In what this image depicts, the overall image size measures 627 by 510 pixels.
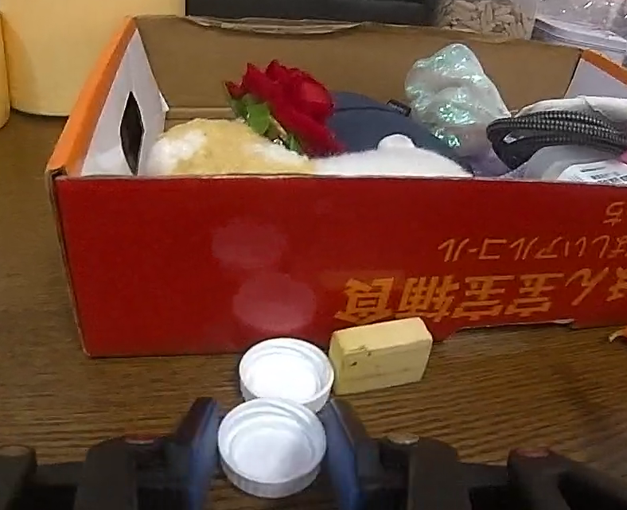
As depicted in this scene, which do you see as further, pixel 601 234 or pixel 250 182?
pixel 601 234

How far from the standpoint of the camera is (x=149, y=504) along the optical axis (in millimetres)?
93

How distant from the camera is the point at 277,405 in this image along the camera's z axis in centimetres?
15.0

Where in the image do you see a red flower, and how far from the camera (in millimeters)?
(290, 104), 237 millimeters

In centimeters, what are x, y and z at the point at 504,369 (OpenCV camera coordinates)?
(7.1, 4.2, 20.8)

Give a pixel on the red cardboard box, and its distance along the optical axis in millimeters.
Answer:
(437,259), 191 millimeters

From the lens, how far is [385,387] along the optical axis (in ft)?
0.641

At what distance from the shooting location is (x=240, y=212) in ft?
0.547

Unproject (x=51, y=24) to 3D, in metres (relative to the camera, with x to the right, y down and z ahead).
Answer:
(-0.167, -0.150, 0.336)

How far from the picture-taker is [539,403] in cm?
19.5

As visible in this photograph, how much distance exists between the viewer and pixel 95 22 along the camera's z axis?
342 mm

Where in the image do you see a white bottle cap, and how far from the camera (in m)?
(270, 447), 0.142 m

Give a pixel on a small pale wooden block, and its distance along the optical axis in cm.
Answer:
[379, 354], 18.5 cm

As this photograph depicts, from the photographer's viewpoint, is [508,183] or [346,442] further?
[508,183]

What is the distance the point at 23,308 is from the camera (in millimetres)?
213

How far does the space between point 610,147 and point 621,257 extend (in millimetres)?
89

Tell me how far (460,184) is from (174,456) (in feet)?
0.377

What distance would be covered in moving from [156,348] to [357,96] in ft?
0.677

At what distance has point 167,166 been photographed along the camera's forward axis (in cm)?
22.2

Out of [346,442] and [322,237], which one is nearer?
[346,442]

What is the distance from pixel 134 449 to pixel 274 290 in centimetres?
9.6
